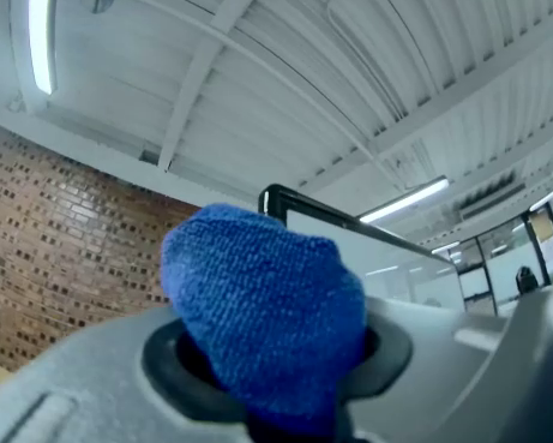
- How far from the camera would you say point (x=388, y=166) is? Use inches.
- About 65.0 in.
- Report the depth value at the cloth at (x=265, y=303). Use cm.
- Roughly 6.3 cm from the viewpoint.
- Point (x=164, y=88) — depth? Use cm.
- Roughly 98.2 cm.
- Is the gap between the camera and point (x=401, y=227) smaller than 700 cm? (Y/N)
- Y.
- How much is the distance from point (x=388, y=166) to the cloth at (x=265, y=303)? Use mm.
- Best guess: 2030 mm.
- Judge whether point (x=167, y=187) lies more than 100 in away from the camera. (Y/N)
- N.
